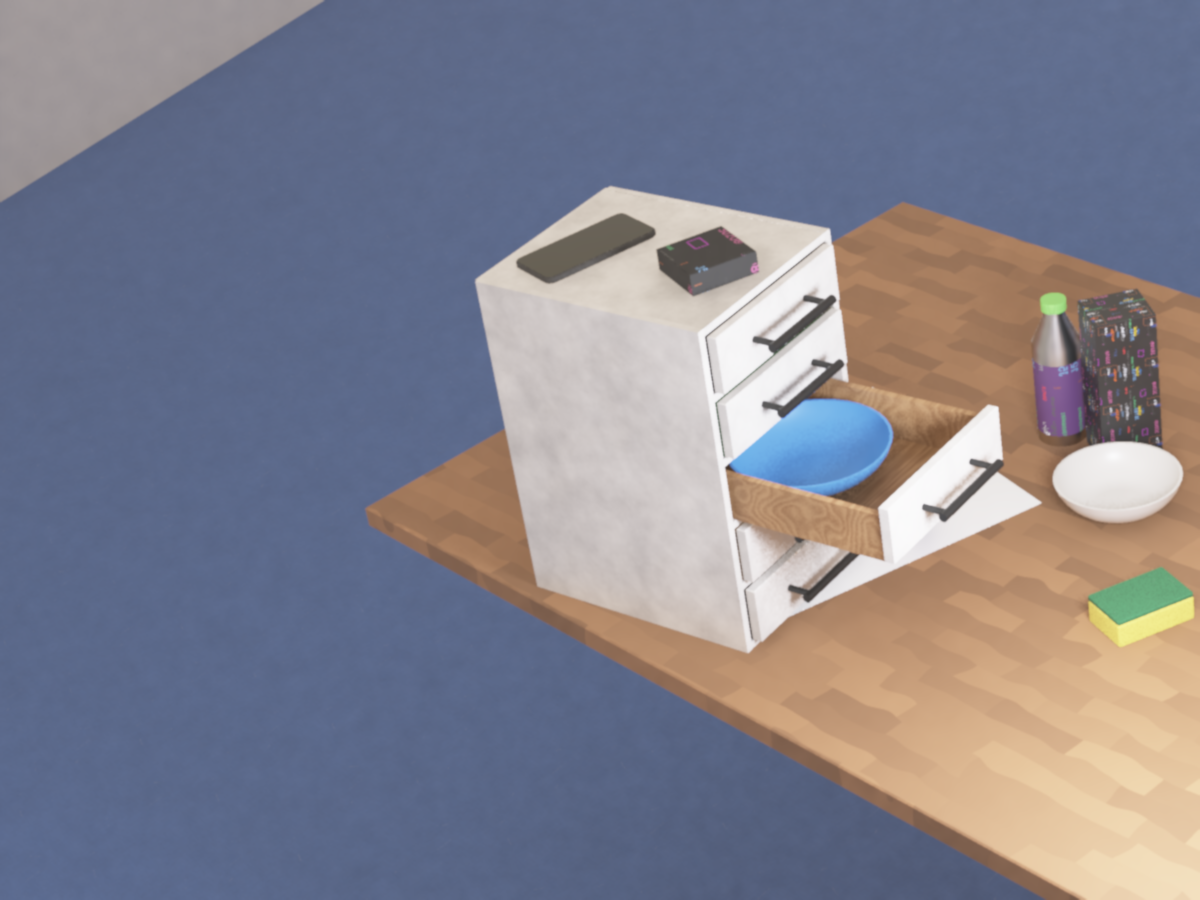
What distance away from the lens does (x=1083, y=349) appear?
10.049ft

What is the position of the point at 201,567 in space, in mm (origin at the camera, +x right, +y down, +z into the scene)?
(-748, 221, 4833)

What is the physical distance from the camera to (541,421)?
2901 mm

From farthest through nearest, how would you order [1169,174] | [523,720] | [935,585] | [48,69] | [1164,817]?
[48,69]
[1169,174]
[523,720]
[935,585]
[1164,817]

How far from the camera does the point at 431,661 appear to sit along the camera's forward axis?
14.615ft

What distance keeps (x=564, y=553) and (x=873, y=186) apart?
9.615ft

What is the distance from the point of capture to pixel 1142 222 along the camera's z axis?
5420 mm

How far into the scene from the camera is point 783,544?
112.93 inches

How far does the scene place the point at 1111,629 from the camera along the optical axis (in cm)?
278.6

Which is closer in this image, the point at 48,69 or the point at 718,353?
the point at 718,353

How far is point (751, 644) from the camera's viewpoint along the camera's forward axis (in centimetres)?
288.2

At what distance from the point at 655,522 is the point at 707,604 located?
110 millimetres

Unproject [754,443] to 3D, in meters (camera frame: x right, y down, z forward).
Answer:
(0.173, -0.007, 2.885)

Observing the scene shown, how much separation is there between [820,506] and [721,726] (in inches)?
59.57

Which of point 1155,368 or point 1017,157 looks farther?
point 1017,157

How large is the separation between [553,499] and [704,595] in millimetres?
216

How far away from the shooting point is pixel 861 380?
3354 mm
